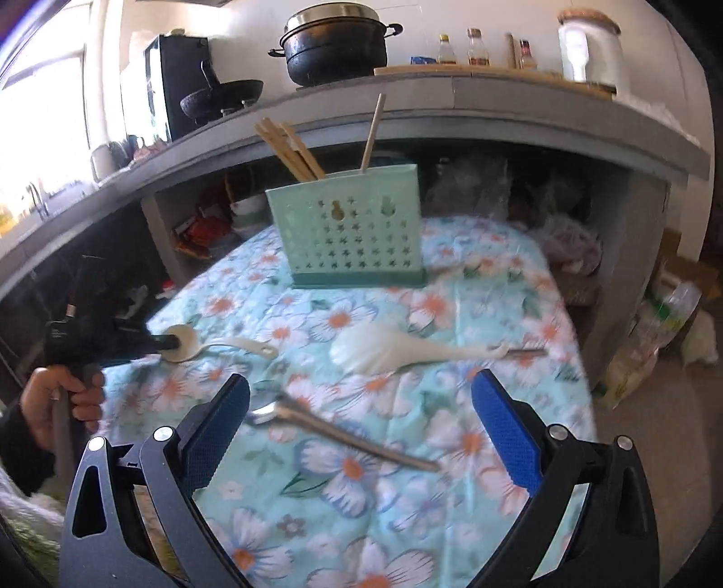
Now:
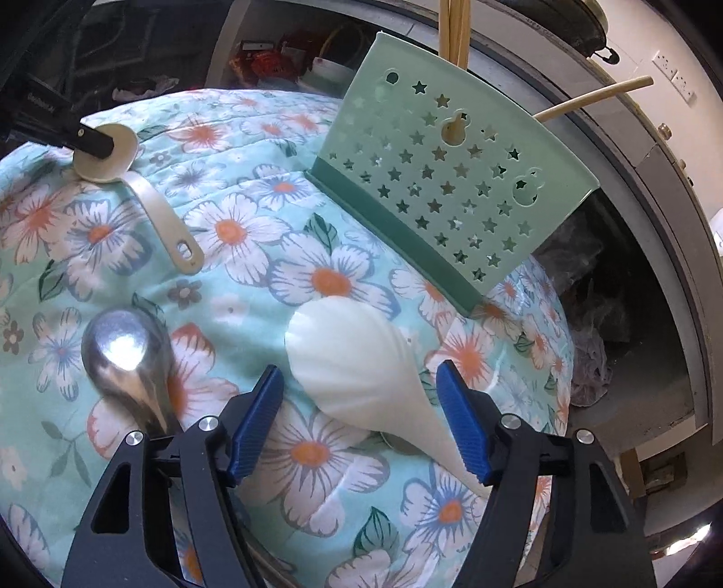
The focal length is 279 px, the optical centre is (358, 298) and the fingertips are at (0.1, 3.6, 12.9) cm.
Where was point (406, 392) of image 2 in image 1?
[403, 339]
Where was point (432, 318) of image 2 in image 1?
[398, 301]
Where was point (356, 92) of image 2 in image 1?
[282, 229]
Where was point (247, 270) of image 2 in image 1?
[300, 341]
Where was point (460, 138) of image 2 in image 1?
[342, 213]
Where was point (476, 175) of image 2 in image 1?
[363, 222]
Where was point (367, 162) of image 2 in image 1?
[316, 258]
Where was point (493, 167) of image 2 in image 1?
[366, 212]
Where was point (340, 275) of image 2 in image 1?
[341, 314]
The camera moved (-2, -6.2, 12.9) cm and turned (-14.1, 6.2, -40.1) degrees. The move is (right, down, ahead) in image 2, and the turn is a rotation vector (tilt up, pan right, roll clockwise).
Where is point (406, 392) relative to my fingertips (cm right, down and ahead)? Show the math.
In image 1: (403, 339)
Lens distortion: small
With the camera's turn undone = (403, 339) rotated by (14.1, -6.2, 40.1) degrees = (361, 284)
Parallax in y = 284 - 392 = -108 px
Pixels from centre = 284 - 298 = -14 px
Depth = (focal length * move down - pixels from centre * move ahead) / parallax = (279 * (-6.2) - (-14) * 12.9) / (-108) = (-1729.8 - (-180.6)) / (-108) = -1549.2 / (-108) = 14.3 cm
Right of the camera ~ 2.6 cm
Down from the camera ~ 5.1 cm
From the fingertips = (right, down, depth) - fingertips = (2.6, 5.1, 14.3) - (0.1, 3.6, 12.9) = (2.5, 1.5, 1.4) cm
Between the fingers? maybe
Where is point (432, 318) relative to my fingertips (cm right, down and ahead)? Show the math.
In image 1: (398, 301)
Lens distortion: small
With the camera's turn undone = (398, 301) rotated by (14.1, -6.2, 40.1) degrees = (382, 252)
Parallax in y = 252 - 318 = -66 px
Pixels from centre = 252 - 298 = -46 px
Depth = (focal length * move down - pixels from centre * move ahead) / parallax = (279 * (-6.2) - (-46) * 12.9) / (-66) = (-1729.8 - (-593.4)) / (-66) = -1136.4 / (-66) = 17.2 cm
Right of the camera = (x - centre x) * depth / focal length = (432 - 358) * 17.2 / 279 = 4.6 cm
Down from the camera = (y - centre y) * depth / focal length = (318 - 298) * 17.2 / 279 = 1.2 cm
From the fingertips = (right, down, depth) - fingertips = (4.6, 1.2, 17.2) - (0.1, 3.6, 12.9) = (4.5, -2.4, 4.3) cm
Between the fingers? no
